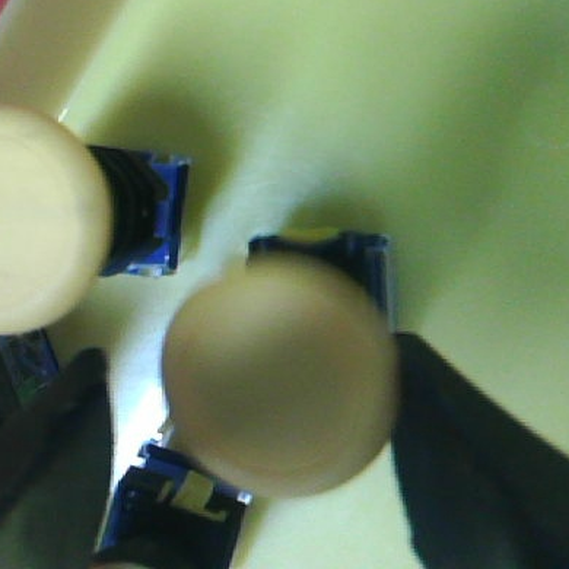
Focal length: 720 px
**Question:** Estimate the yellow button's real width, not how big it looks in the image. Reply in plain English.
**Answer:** That'd be about 35 millimeters.

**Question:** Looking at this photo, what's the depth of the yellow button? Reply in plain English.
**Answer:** It's roughly 109 millimeters from the lens.

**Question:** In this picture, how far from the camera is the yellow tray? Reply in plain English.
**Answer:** It's roughly 178 millimeters from the lens.

